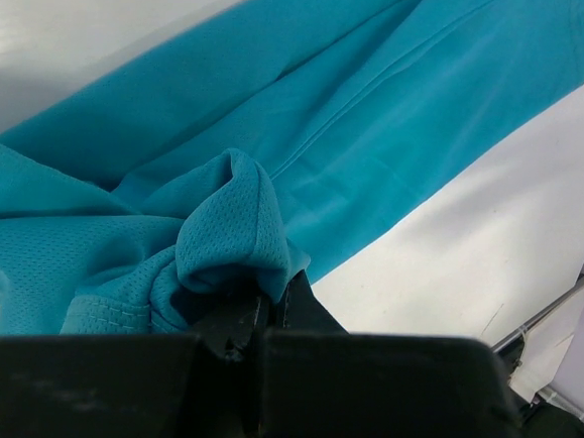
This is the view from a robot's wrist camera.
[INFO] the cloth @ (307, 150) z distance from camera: 23 centimeters
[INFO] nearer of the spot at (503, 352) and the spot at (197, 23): The spot at (197, 23)
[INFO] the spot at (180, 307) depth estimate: 10 centimeters
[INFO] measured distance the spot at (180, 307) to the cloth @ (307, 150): 14 centimeters
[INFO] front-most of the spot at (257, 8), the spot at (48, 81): The spot at (48, 81)
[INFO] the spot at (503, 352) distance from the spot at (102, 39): 61 centimeters
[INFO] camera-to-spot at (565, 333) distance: 69 centimeters
